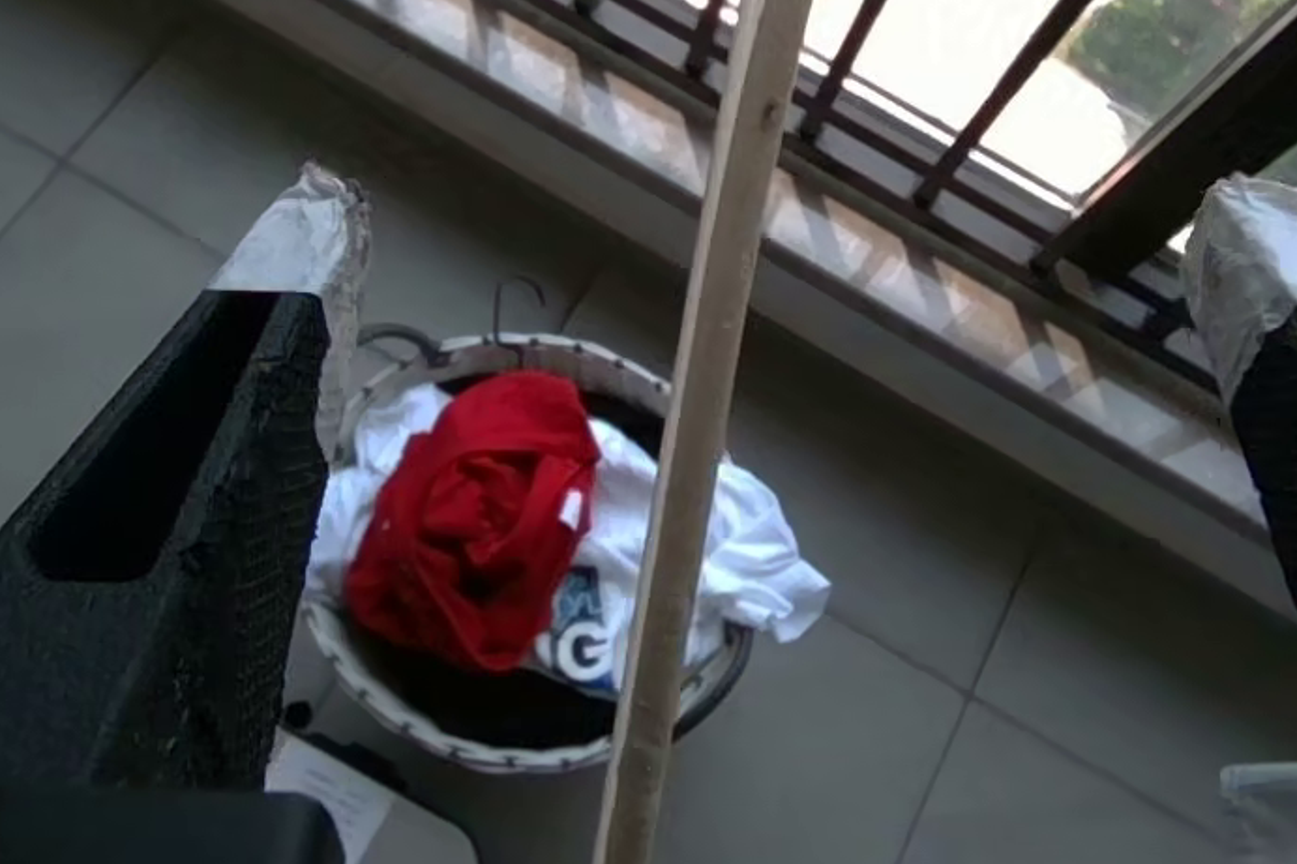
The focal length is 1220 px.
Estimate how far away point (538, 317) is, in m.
1.388
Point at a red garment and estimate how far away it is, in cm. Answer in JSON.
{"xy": [477, 527], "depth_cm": 87.7}
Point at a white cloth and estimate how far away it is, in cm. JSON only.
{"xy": [760, 583], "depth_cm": 93.3}
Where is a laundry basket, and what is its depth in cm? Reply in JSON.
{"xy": [626, 396], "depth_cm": 105.3}
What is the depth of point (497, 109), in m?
1.255
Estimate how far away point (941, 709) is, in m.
1.261
